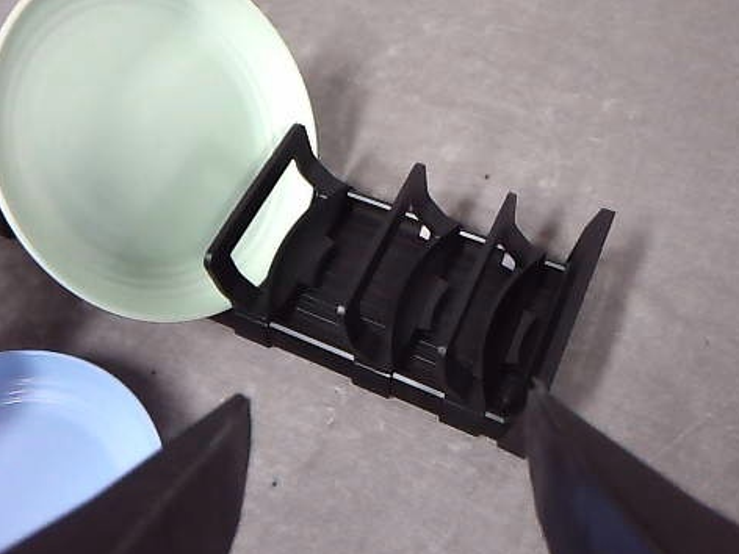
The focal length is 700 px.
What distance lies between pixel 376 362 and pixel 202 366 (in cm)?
10.8

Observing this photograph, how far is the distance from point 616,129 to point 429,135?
0.131m

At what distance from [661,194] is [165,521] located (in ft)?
1.440

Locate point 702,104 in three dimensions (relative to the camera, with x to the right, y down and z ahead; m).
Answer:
(0.236, -0.123, 0.494)

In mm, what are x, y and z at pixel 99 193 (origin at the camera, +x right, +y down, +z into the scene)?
(-145, -45, 383)

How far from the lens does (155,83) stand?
0.407 meters

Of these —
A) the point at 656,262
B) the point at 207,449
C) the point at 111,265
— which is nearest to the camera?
the point at 207,449

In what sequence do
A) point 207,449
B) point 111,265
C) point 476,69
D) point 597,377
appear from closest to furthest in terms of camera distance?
point 207,449 → point 111,265 → point 597,377 → point 476,69

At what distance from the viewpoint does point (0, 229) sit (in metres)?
0.476

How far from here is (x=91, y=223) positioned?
37.5cm

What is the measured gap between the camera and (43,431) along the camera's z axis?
0.407m

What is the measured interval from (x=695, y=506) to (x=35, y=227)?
331mm

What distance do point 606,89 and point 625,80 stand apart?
0.056 feet

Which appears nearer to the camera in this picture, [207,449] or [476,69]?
[207,449]

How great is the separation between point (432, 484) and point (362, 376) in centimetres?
7.0

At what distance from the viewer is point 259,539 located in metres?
0.376

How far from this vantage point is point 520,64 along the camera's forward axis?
527mm

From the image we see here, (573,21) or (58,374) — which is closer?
(58,374)

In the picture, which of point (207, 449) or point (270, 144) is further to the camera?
point (270, 144)

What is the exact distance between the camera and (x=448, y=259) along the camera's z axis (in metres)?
0.433

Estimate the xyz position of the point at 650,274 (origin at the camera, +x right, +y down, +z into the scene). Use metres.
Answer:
(0.173, -0.002, 0.433)

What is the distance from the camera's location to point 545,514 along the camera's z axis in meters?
0.110

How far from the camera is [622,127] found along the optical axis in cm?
49.0
